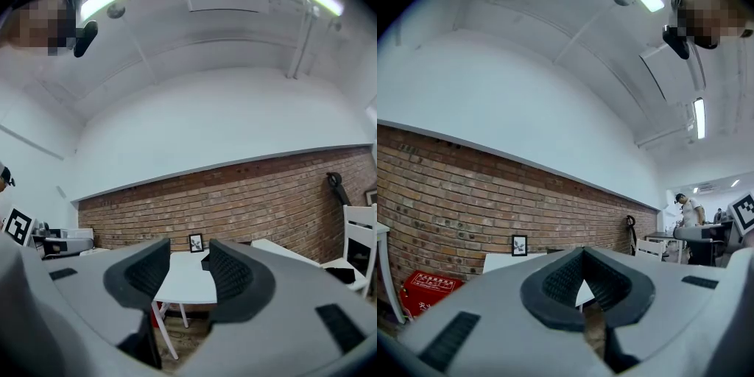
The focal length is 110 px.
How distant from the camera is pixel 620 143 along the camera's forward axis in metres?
1.65

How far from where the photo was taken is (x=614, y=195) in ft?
4.59

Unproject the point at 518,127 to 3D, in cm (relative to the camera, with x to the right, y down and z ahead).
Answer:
(-36.3, -45.8, 76.8)

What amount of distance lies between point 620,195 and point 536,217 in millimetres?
1114

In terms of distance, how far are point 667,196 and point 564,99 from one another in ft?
12.79

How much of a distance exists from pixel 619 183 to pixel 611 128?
0.93 metres

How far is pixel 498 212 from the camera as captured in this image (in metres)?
0.73

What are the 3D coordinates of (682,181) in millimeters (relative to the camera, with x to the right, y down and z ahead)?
(3424, -222, 2246)

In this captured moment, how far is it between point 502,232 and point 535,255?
0.29 meters

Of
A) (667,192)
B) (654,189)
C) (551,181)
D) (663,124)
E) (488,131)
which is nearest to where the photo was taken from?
(488,131)

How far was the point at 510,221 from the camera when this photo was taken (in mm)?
761

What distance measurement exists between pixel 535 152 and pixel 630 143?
2.02 meters

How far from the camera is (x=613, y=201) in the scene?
1.46m

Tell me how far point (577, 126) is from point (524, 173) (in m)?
0.77

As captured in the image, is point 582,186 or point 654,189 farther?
point 654,189

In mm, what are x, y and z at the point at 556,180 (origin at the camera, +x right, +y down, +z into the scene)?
(-87, -79, 1038)

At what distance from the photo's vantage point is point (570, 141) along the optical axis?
1.03 m

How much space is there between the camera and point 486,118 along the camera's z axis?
641mm

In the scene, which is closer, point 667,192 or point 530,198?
point 530,198

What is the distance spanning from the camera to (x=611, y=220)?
136.8cm

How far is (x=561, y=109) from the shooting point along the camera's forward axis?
1041 mm

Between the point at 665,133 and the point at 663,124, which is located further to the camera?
the point at 663,124

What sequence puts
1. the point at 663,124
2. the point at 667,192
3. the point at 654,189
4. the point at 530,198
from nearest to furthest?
1. the point at 530,198
2. the point at 663,124
3. the point at 654,189
4. the point at 667,192
